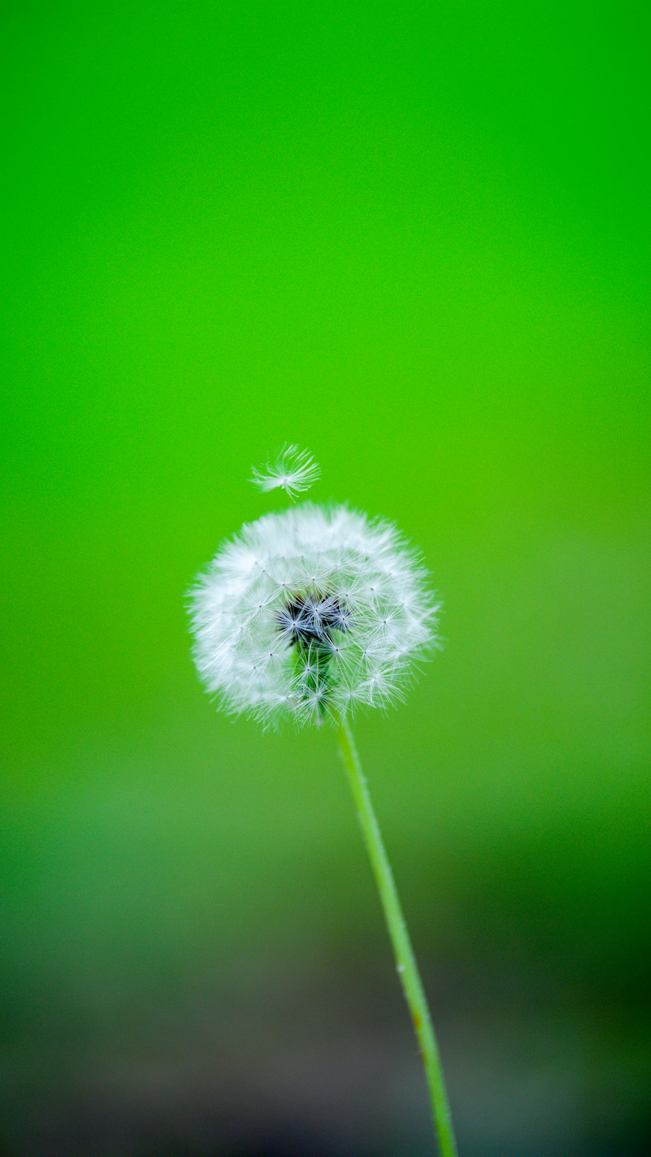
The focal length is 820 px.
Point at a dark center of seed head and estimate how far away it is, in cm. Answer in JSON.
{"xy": [313, 619], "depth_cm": 13.0}
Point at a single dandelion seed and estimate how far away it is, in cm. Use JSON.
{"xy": [288, 472], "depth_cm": 15.8}
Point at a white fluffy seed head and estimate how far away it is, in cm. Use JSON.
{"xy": [310, 615], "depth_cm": 13.0}
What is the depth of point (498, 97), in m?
0.22
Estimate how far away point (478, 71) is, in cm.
22.0
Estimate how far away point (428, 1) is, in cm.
22.0
